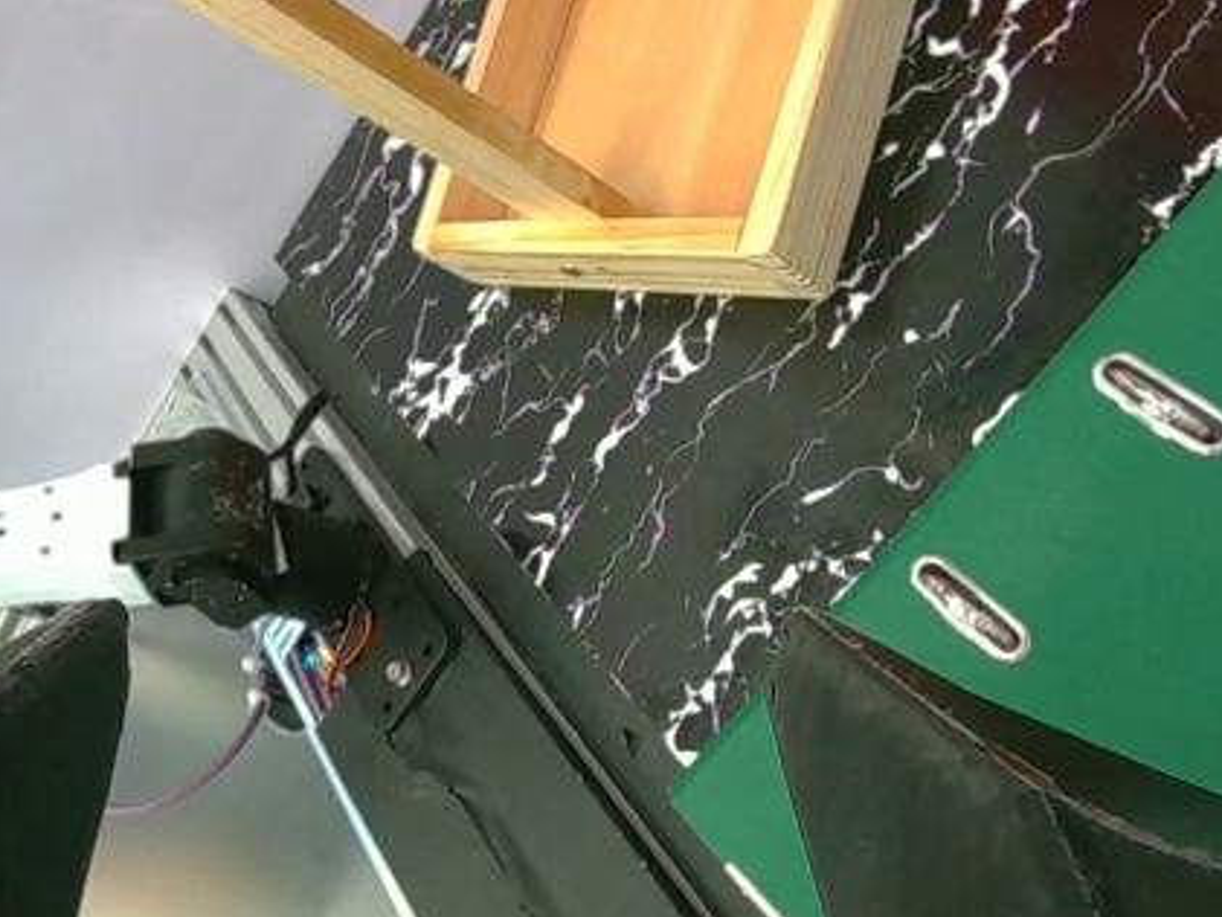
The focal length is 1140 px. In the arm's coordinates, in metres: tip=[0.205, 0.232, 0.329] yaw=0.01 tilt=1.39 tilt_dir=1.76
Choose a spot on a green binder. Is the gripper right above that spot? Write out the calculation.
Green binder: at (1142, 570)
Spot straight below the gripper: (1155, 844)
Offset right in the image ~ 0.031 m
Offset up in the image ~ 0.066 m
Image right, in the arm's axes = (cos(yaw), sin(yaw)) = (cos(0.01), sin(0.01)) = (1.000, 0.010)
Image up, in the arm's axes = (-sin(yaw), cos(yaw)) = (-0.010, 1.000)
Move = offset right * image right + offset up * image up = 0.031 * (1.000, 0.010) + 0.066 * (-0.010, 1.000) = (0.030, 0.066) m
Goal = tip + move = (0.205, 0.232) + (0.030, 0.066) = (0.235, 0.298) m
Distance to move = sqrt(0.030**2 + 0.066**2) = 0.072 m
Lined up (within 0.02 m)? 0.072 >= 0.02, so no
